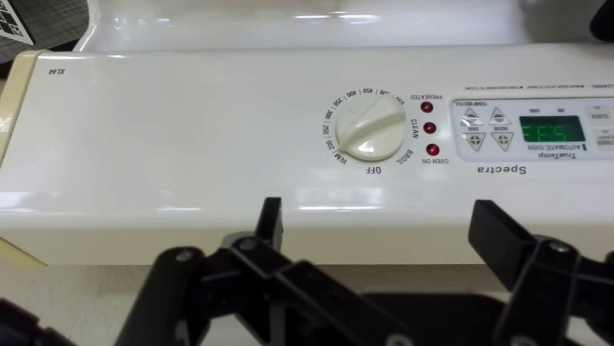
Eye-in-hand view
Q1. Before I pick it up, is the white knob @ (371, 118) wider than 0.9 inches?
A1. yes

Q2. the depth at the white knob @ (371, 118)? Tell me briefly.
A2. Depth: 9.9 inches.

